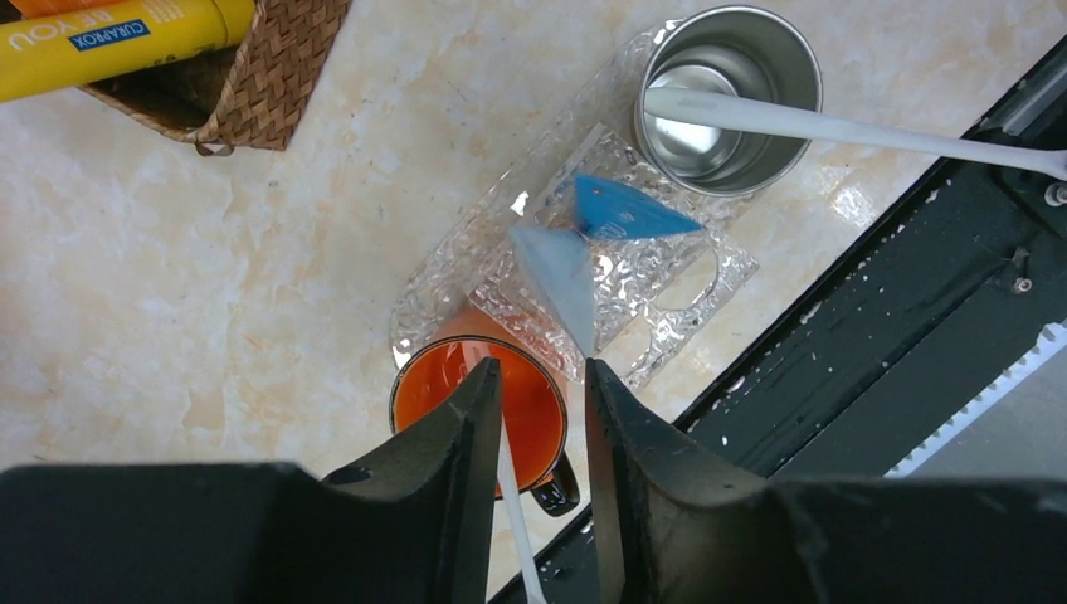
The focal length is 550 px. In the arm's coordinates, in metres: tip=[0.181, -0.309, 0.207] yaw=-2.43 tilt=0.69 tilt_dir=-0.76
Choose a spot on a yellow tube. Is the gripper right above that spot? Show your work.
Yellow tube: pixel (72, 49)
Where the gripper would land: (568, 278)
Error right in the picture: about -0.215 m
Error up in the picture: about 0.113 m
Picture right, in the arm's axes = (cos(yaw), sin(yaw)) = (cos(-2.43), sin(-2.43)) = (-0.757, -0.653)
Picture up, in the arm's axes = (-sin(yaw), cos(yaw)) = (0.653, -0.757)
Move = error right * picture right + error up * picture up = -0.215 * (-0.757, -0.653) + 0.113 * (0.653, -0.757) = (0.237, 0.055) m
Goal = tip + move = (0.181, -0.309) + (0.237, 0.055) = (0.418, -0.254) m
Distance to move = sqrt(0.237^2 + 0.055^2) = 0.243 m
Lined up (within 0.02 m)? 0.243 >= 0.02, so no
